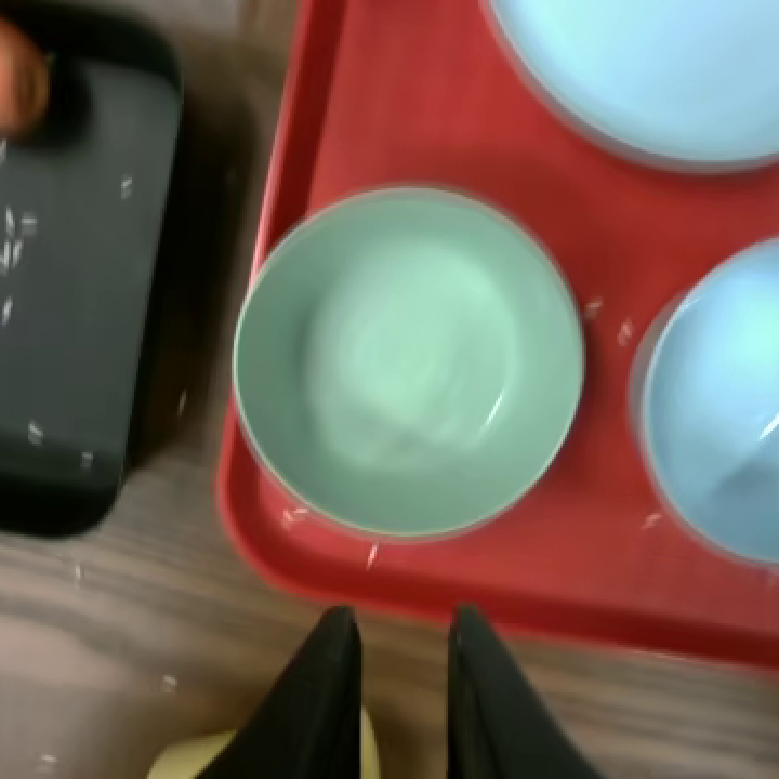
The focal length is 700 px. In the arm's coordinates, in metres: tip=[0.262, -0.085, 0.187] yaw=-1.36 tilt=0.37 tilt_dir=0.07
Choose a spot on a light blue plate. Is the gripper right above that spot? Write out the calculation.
Light blue plate: at (700, 83)
Where the gripper would land: (381, 429)
Gap right in the image ≈ 0.123 m
Gap up in the image ≈ 0.138 m
Image right, in the arm's axes = (cos(yaw), sin(yaw)) = (cos(-1.36), sin(-1.36)) = (0.209, -0.978)
Image up, in the arm's axes = (-sin(yaw), cos(yaw)) = (0.978, 0.209)
Move = gap right × image right + gap up × image up = 0.123 × (0.209, -0.978) + 0.138 × (0.978, 0.209) = (0.161, -0.091) m
New position = tip + move = (0.262, -0.085) + (0.161, -0.091) = (0.423, -0.176) m
Length of the move = √(0.161² + (-0.091)²) = 0.185 m
Lined up (within 0.02 m)? 0.185 ≥ 0.02, so no
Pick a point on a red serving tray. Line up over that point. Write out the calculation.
Red serving tray: at (412, 107)
Where the gripper would land: (381, 429)
Gap right in the image ≈ 0.011 m
Gap up in the image ≈ 0.127 m
Image right, in the arm's axes = (cos(yaw), sin(yaw)) = (cos(-1.36), sin(-1.36)) = (0.209, -0.978)
Image up, in the arm's axes = (-sin(yaw), cos(yaw)) = (0.978, 0.209)
Move = gap right × image right + gap up × image up = 0.011 × (0.209, -0.978) + 0.127 × (0.978, 0.209) = (0.127, 0.016) m
New position = tip + move = (0.262, -0.085) + (0.127, 0.016) = (0.389, -0.069) m
Length of the move = √(0.127² + 0.016²) = 0.128 m
Lined up before the move (within 0.02 m)? 0.128 ≥ 0.02, so no
